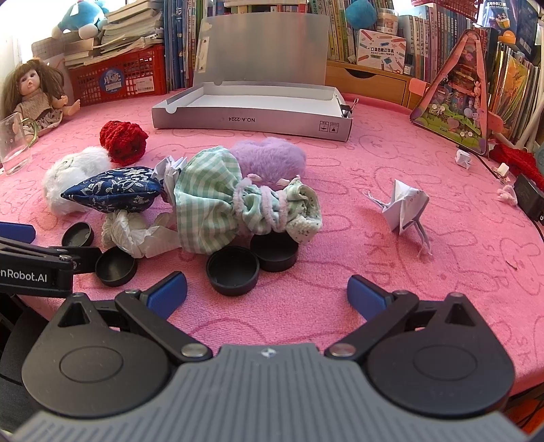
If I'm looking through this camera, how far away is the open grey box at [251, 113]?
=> 32.5 cm
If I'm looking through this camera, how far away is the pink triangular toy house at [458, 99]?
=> 35.7 cm
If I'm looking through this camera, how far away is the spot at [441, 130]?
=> 40.8 cm
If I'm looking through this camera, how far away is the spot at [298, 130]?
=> 33.1 cm
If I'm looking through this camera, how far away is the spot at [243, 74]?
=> 53.0 cm
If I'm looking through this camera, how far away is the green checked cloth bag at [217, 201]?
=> 15.1 cm
